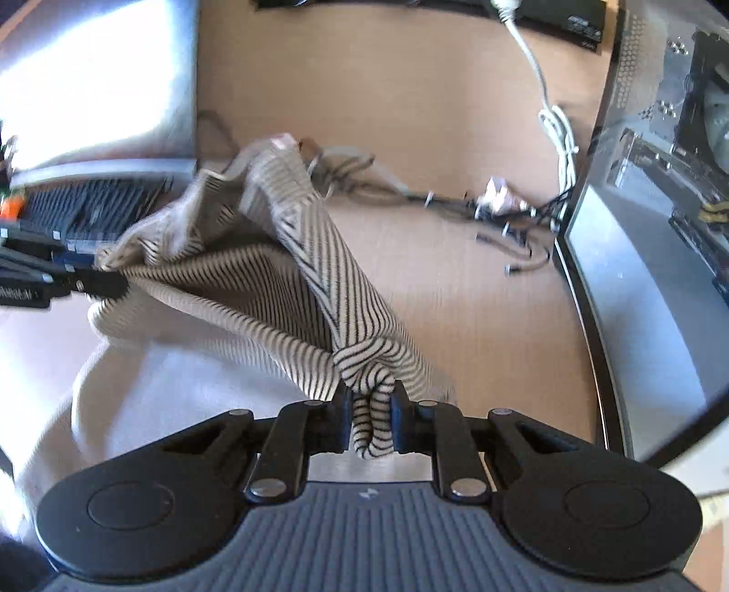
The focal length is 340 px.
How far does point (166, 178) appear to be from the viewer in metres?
0.33

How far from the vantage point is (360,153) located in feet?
1.53

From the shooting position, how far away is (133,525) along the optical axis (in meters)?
0.04

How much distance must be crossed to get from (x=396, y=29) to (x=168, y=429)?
511mm

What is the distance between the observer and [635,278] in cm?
23.8

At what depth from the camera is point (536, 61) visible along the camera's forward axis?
0.32 metres

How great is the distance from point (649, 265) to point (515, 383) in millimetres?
164

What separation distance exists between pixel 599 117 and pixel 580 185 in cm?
9.5

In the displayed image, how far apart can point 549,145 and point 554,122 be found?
4.9 cm

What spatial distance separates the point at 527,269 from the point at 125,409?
45.8 centimetres

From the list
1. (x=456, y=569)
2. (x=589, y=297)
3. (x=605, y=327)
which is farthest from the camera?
(x=589, y=297)

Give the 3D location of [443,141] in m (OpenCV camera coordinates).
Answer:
(0.102, -0.234, 0.431)

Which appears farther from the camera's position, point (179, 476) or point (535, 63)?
point (535, 63)

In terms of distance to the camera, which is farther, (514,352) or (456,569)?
(514,352)

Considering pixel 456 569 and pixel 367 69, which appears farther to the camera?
pixel 367 69

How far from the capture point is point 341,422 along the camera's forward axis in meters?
0.09

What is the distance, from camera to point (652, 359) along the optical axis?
19.6 cm

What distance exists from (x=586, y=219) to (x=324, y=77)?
39.9 centimetres

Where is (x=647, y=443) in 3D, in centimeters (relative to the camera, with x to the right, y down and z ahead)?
(20.5, 10.1, 17.3)

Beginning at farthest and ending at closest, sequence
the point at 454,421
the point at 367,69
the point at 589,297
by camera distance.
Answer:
the point at 367,69, the point at 589,297, the point at 454,421

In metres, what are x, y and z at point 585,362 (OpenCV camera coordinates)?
(0.217, 0.056, 0.290)

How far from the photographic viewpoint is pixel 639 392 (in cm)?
20.2

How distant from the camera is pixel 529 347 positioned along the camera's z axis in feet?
0.99
